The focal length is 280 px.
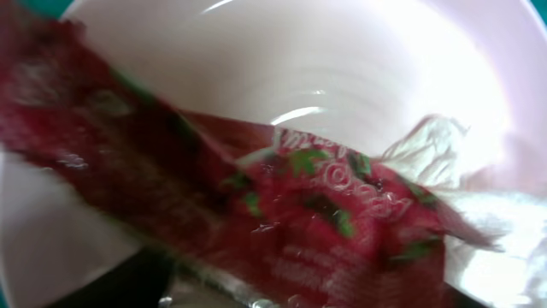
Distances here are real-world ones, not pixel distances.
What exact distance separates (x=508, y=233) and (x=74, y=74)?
156 mm

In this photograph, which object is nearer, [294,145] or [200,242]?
[200,242]

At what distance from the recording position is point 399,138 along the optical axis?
108 mm

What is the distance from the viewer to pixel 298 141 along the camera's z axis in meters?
0.10

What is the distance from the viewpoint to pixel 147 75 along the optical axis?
0.09 meters

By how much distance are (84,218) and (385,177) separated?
102 mm

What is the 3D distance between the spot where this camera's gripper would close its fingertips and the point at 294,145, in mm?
38

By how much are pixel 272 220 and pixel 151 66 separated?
0.06 m

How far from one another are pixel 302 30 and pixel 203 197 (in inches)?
2.50

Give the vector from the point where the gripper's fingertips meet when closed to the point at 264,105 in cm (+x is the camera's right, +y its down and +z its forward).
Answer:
(-0.3, -5.1, 0.3)

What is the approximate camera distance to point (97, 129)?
7.8 centimetres

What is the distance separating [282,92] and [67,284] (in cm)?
9.4

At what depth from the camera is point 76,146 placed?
0.08 metres

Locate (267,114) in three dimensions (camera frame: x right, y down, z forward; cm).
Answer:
(-0.3, -1.4, 9.9)

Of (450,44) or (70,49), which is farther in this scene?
(450,44)

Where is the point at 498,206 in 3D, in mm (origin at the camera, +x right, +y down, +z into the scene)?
(84, 19, 102)

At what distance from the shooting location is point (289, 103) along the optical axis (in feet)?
0.32

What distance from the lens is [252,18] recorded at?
0.297 ft

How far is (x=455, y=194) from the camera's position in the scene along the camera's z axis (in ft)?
0.34

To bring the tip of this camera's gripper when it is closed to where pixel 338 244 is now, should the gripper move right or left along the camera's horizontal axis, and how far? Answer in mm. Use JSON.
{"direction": "right", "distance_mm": 19}

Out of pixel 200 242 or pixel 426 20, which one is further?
pixel 426 20

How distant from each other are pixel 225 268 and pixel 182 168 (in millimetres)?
31

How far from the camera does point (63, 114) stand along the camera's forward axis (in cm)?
7.6

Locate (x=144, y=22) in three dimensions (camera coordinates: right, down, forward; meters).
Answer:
(-0.040, -0.041, 0.086)
